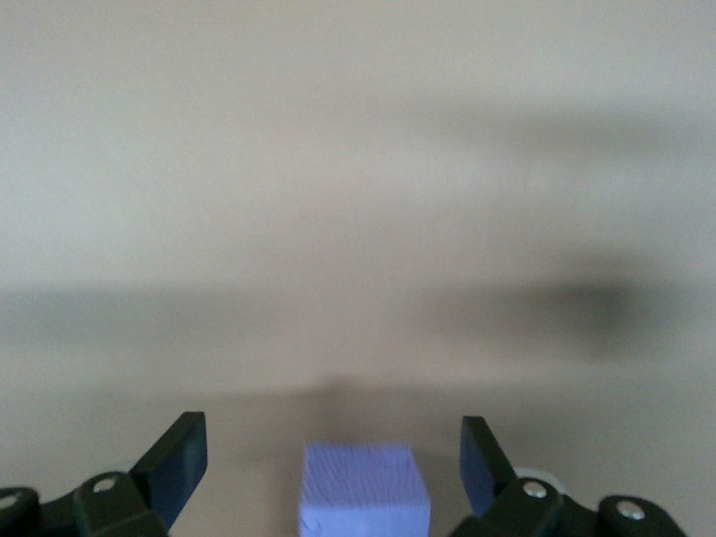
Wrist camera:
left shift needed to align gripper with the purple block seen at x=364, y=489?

No

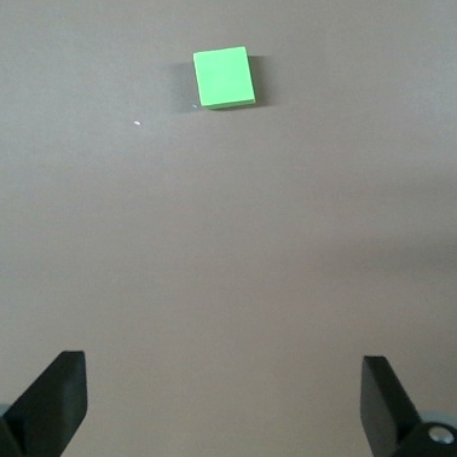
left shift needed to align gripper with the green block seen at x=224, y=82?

Yes

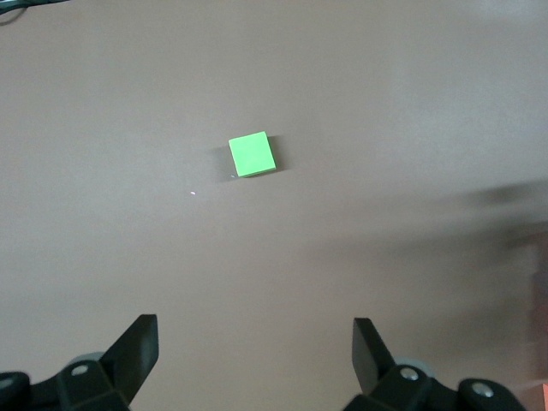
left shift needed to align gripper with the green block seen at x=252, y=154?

Yes

